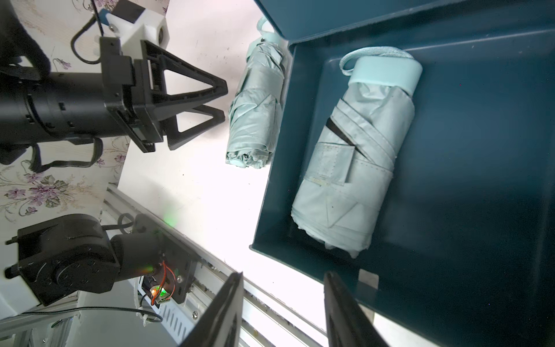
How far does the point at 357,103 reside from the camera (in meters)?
0.166

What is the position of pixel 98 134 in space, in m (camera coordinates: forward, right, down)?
(0.188, -0.174, -0.035)

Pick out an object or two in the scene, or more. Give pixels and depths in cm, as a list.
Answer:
- open bottom drawer [465, 210]: 14.2 cm

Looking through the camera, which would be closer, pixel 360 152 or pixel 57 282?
pixel 360 152

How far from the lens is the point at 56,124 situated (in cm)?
16.9

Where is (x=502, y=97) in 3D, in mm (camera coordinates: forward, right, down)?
(138, 159, -50)

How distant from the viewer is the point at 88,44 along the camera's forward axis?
1.454ft

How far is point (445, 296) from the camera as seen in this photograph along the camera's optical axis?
14.1cm

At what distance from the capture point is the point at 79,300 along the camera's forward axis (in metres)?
0.481

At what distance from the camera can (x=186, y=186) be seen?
333 millimetres

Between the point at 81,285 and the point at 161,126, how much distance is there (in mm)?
202

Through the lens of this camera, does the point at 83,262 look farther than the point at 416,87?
Yes

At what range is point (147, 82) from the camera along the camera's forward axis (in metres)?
0.171

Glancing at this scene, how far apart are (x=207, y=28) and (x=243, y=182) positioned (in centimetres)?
31.2

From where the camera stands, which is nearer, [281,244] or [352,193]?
[352,193]

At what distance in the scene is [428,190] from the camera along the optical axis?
0.509 ft

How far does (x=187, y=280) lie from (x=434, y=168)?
0.319 meters

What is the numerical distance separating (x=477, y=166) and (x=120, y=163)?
27.13 inches
